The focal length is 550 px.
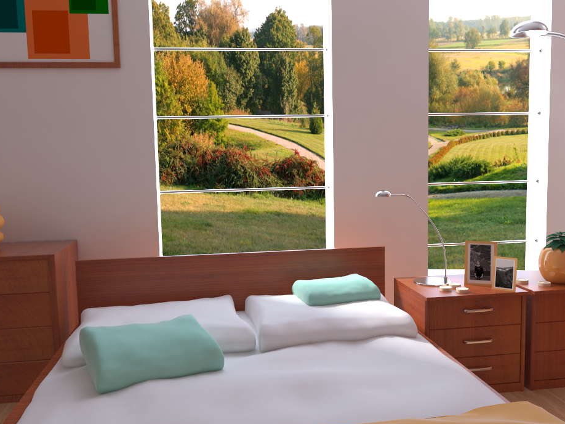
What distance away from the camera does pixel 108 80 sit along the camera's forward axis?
260cm

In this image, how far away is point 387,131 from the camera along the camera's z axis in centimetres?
283

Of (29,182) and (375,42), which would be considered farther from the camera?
(375,42)

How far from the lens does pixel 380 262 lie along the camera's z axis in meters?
2.62

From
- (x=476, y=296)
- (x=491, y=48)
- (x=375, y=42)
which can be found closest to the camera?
(x=476, y=296)

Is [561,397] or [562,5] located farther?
[562,5]

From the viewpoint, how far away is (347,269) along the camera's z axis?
260cm

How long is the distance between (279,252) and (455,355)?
88 cm

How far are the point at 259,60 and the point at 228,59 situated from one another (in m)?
0.27

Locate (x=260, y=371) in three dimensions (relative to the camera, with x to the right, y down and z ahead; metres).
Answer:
(-0.07, 0.51, 1.75)

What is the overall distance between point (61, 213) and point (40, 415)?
133cm

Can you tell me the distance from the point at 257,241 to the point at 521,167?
239 cm

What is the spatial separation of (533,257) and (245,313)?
1.75 m

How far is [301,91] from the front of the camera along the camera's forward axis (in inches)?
190

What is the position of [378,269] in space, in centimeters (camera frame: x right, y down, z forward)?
(46, 28, 263)

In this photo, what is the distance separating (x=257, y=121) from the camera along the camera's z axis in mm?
4804

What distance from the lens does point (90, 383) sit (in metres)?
1.69

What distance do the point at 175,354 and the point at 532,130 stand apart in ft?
7.91

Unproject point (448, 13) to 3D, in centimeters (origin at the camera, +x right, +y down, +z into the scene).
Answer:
(143, -170, 471)

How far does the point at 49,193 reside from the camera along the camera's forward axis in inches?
103

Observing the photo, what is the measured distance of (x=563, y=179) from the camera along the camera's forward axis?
9.84 feet

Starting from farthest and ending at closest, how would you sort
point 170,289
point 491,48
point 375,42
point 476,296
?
point 491,48 → point 375,42 → point 170,289 → point 476,296

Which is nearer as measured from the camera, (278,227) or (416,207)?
(416,207)
